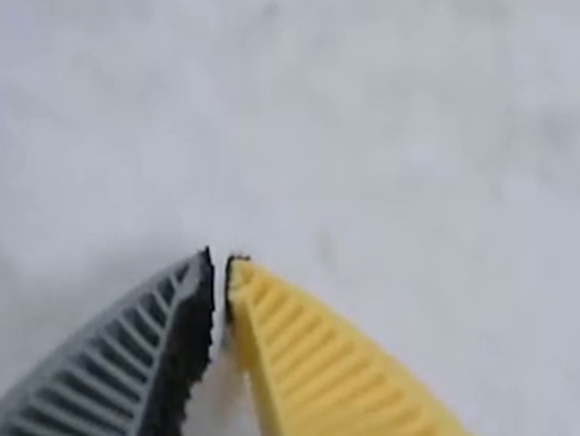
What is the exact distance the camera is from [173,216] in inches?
5.79

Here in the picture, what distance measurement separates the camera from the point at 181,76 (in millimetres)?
148

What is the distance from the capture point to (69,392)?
97mm

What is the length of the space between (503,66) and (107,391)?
92 mm

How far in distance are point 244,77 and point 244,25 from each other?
0.011 m

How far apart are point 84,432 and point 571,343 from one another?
3.44 inches

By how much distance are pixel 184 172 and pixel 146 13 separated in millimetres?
36

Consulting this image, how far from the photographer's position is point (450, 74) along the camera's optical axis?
0.138 m

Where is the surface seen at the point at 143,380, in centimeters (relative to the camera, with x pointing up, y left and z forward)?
(-2.2, 2.0, 10.0)

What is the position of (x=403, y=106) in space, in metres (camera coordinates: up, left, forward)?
(0.022, -0.022, 0.139)

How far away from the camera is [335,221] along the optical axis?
0.141 metres

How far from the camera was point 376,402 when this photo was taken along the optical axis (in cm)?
9.9

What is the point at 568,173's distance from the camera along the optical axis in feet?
0.437

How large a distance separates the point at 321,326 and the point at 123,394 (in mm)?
32

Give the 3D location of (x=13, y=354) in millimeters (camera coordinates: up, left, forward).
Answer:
(-29, 59, 152)

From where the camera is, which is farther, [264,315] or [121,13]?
[121,13]

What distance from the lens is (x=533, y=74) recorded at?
0.444 feet

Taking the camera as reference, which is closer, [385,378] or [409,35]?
[385,378]

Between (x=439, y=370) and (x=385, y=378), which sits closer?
(x=385, y=378)

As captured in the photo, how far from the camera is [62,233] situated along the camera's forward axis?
0.151m

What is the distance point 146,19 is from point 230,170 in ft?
0.126
